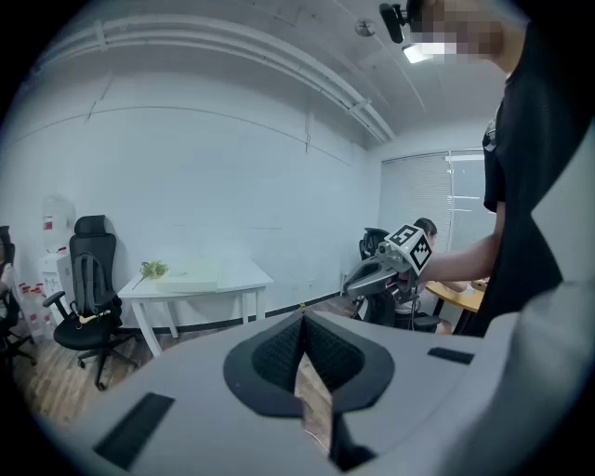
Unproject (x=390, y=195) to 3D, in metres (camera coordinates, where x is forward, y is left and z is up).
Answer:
(2.057, -1.513, 0.714)

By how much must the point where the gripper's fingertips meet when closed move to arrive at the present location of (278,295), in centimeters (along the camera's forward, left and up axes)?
(149.7, 26.1, -63.2)

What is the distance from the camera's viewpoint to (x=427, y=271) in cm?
23.1

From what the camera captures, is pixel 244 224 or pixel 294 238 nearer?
pixel 244 224

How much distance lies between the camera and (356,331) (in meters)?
0.070

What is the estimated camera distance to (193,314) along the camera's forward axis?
1077mm

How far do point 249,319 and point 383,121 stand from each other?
3.340 meters

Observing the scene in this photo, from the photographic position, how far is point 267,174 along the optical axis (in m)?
1.343

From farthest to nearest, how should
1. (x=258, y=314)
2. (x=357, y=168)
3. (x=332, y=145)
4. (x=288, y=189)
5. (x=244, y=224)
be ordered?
(x=357, y=168) → (x=332, y=145) → (x=288, y=189) → (x=244, y=224) → (x=258, y=314)

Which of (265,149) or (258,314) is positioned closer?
(258,314)

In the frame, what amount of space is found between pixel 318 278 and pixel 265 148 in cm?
175.9

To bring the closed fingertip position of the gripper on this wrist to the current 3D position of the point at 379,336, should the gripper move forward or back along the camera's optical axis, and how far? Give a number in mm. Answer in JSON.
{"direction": "back", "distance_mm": 48}

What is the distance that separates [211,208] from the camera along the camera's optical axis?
1100 millimetres

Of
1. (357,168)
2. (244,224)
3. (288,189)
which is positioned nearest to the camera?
(244,224)

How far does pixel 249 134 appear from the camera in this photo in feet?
3.840

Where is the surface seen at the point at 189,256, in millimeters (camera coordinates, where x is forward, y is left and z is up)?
(1033, 959, -156)

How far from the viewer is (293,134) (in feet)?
4.702

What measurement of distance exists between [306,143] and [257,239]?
130.6cm

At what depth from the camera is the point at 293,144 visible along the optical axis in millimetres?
1454

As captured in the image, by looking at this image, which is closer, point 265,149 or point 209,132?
point 209,132

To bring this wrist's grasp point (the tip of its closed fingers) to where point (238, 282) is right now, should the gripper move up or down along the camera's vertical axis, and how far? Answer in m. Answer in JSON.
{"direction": "down", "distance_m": 0.213}

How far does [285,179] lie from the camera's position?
1470mm

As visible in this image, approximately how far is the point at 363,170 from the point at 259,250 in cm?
227.0

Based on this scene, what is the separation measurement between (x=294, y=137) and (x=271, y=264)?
150.4cm

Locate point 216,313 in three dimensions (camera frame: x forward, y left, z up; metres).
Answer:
(1.206, 0.849, -0.771)

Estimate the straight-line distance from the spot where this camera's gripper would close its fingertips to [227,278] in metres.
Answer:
0.872

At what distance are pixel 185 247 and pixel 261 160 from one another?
3.580ft
